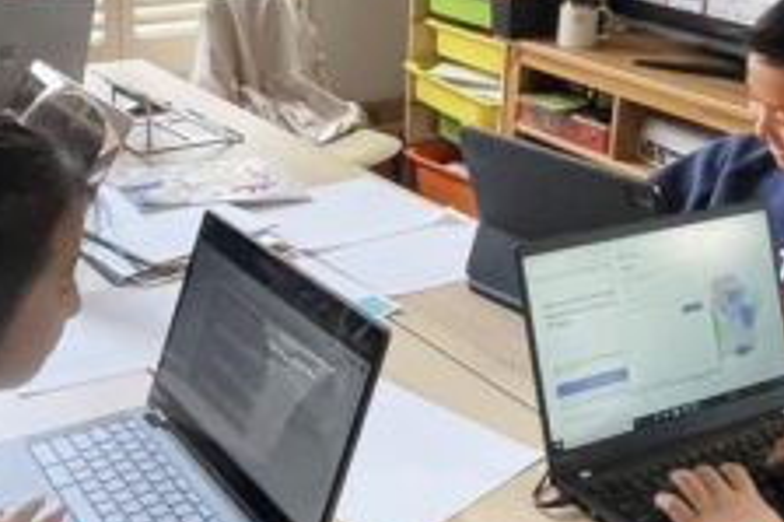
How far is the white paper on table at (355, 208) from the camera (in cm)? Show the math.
Opposite edges: (217, 211), (464, 219)
Actual size ≈ 37.1 cm
Size in pixels = √((464 − 217)² + (219 − 211)²) = 247 px
Focal length ≈ 1290 px
Distance = focal length × actual size ÷ size in pixels = 1290 × 37.1 ÷ 247 = 193.8 cm
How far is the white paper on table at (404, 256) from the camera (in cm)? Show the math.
Opposite edges: (326, 266), (471, 220)
Actual size ≈ 20.8 cm
Size in pixels = √((471 − 326)² + (266 − 220)²) = 152 px
Distance = focal length × actual size ÷ size in pixels = 1290 × 20.8 ÷ 152 = 176.5 cm
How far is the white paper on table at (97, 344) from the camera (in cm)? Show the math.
Opposite edges: (18, 389), (176, 280)
Actual size ≈ 22.4 cm
Size in pixels = √((176 − 18)² + (389 − 280)²) = 192 px
Distance = focal length × actual size ÷ size in pixels = 1290 × 22.4 ÷ 192 = 150.5 cm
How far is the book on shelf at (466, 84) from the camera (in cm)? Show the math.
Opposite edges: (417, 75), (504, 91)
Actual size ≈ 25.4 cm
Size in pixels = √((504 − 417)² + (91 − 75)²) = 88 px
Distance = focal length × actual size ÷ size in pixels = 1290 × 25.4 ÷ 88 = 372.3 cm
